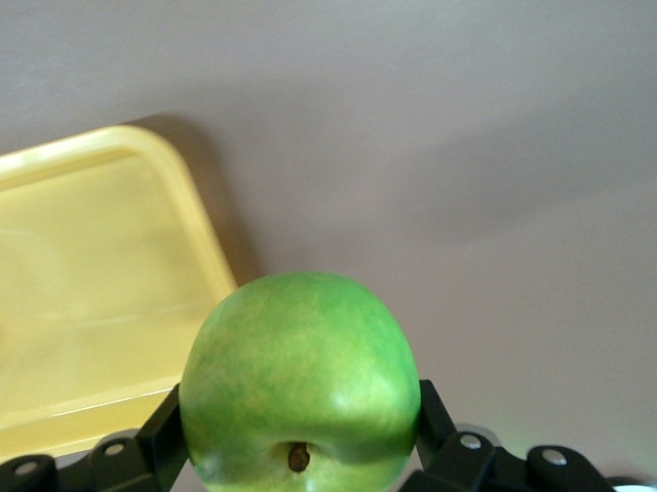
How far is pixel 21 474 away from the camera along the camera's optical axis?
9.5 cm

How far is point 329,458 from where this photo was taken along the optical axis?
121 millimetres

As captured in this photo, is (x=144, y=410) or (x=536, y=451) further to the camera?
(x=144, y=410)

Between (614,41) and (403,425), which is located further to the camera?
(614,41)

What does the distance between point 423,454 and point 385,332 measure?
0.135ft

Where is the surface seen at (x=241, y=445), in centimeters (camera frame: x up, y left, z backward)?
(-5.6, 2.5, -11.2)

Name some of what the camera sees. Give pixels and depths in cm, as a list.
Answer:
- apple (300, 380): 10.9 cm

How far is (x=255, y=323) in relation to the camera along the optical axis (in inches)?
4.66

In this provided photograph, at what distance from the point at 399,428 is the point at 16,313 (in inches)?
13.86

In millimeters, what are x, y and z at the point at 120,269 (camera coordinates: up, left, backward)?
(-17, 168, -315)

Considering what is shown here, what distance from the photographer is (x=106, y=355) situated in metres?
0.354

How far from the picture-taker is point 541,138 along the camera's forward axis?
0.952 feet

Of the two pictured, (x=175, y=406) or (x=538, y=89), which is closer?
(x=175, y=406)

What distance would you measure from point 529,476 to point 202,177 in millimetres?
262

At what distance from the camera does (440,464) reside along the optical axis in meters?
0.097

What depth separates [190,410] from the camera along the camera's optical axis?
11.7 centimetres

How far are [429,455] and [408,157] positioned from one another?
0.710ft

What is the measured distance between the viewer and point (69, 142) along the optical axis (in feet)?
0.805
